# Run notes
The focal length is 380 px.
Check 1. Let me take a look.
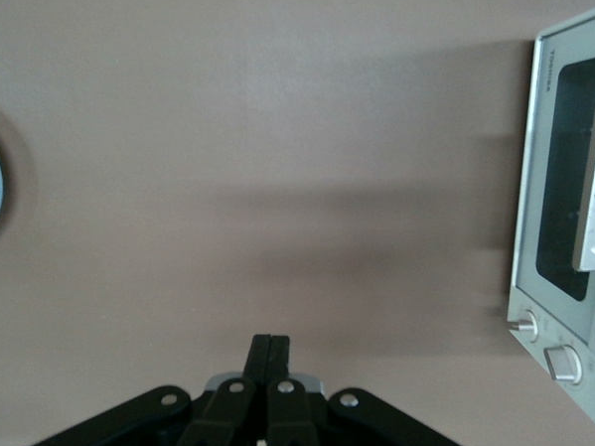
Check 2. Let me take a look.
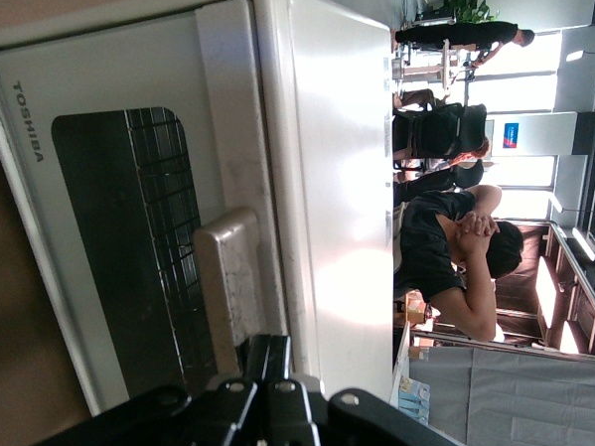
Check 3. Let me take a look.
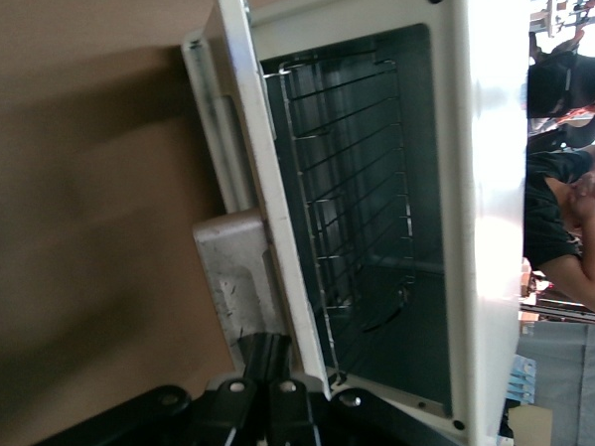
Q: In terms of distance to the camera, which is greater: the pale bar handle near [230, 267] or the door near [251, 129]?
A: The pale bar handle
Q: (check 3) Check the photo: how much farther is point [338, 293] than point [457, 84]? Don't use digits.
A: Two hundred fifty-five millimetres
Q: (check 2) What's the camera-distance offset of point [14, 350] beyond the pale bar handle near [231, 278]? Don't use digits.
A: One hundred twelve millimetres
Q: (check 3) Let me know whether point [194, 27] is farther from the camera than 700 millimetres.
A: No
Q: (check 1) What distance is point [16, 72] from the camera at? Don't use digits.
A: Four hundred seventy-four millimetres
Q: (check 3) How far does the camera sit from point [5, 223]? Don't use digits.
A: Two hundred four millimetres
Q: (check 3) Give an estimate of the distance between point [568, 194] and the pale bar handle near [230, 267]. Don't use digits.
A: One thousand five hundred five millimetres
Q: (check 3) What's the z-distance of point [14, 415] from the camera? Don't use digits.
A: Two hundred fourteen millimetres
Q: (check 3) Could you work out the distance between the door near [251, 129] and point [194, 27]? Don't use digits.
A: Two hundred eighteen millimetres
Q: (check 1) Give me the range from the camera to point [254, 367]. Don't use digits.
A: One hundred twenty-three millimetres
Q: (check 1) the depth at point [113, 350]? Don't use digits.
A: Five hundred sixty-seven millimetres
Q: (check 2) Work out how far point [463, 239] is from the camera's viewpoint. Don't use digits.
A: One thousand three hundred eighty-six millimetres
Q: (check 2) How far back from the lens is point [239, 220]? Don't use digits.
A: One hundred forty-seven millimetres
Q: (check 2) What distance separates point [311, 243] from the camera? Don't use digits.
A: One hundred sixty-seven millimetres
